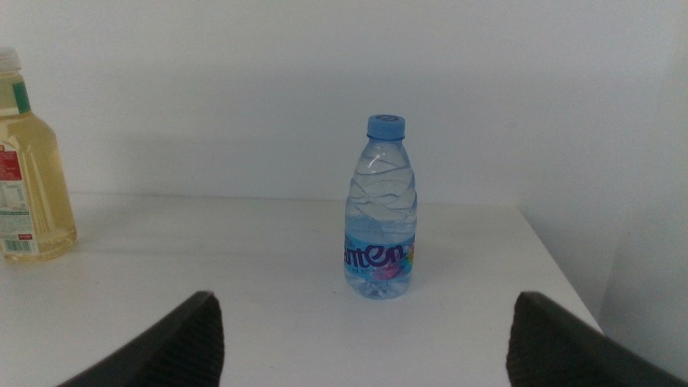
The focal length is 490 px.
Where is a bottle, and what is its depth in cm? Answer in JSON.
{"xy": [381, 200], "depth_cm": 42.8}
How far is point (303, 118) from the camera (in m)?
0.638
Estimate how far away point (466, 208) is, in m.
0.669
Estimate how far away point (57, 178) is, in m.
0.508
